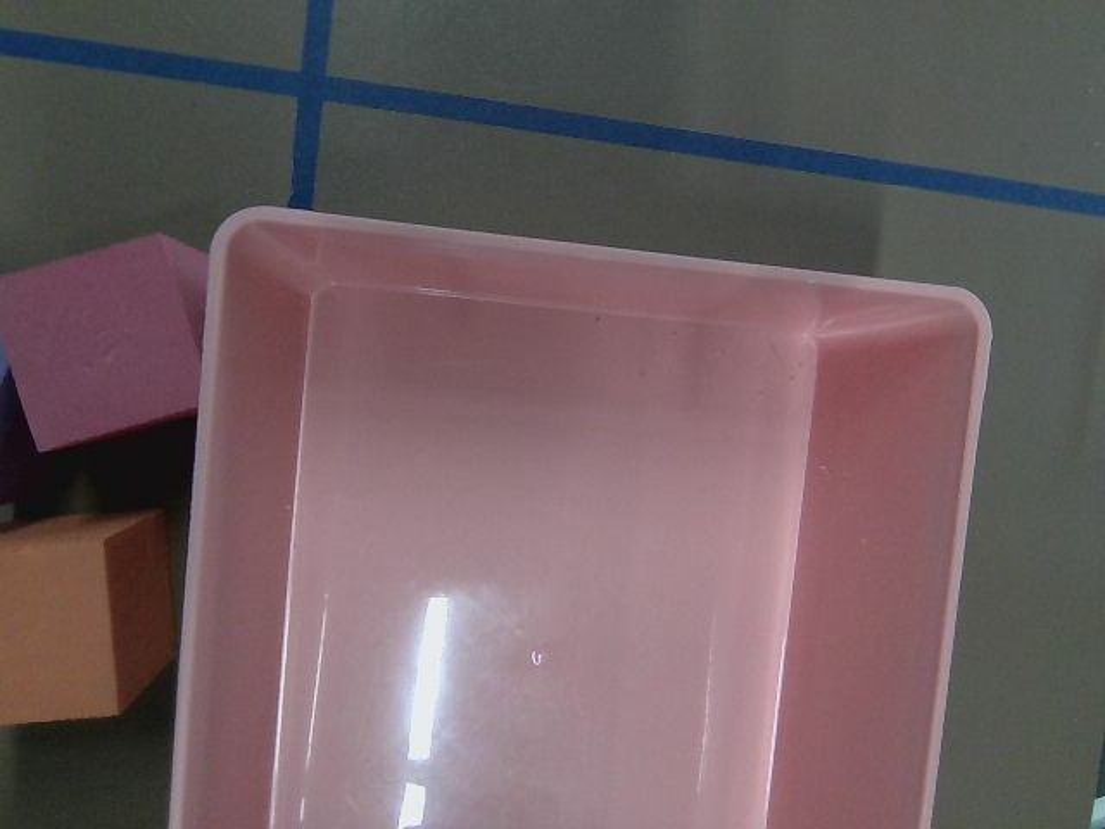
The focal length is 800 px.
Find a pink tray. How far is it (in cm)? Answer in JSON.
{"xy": [577, 536], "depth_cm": 35.2}
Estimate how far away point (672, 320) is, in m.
0.35
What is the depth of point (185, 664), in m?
0.24
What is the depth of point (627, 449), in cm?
35.3
